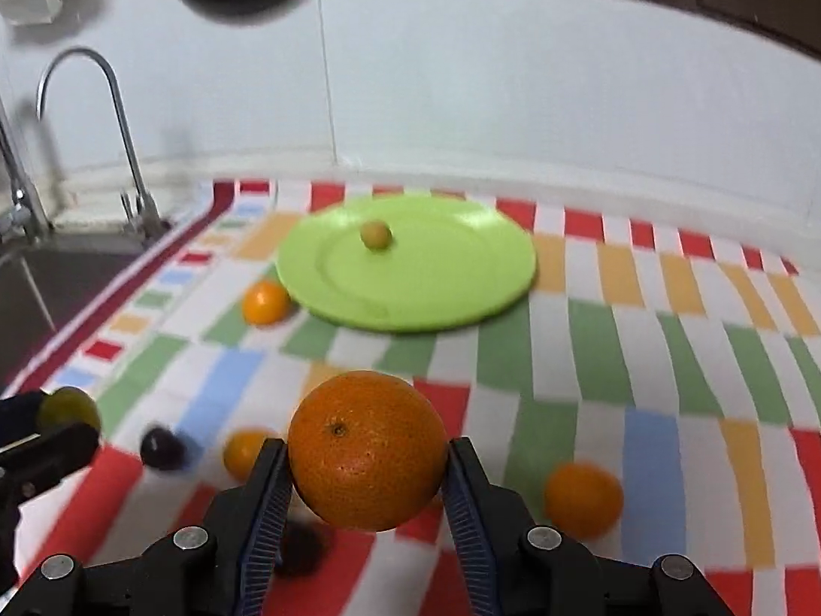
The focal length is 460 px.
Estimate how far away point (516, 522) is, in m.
0.081
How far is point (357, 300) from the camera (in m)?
0.355
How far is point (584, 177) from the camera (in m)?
0.432
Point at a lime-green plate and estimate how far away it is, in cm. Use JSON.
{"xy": [457, 262], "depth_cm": 39.1}
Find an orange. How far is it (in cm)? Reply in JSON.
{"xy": [365, 438], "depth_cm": 10.2}
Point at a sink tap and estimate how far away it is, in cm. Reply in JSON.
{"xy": [143, 214], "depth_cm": 50.2}
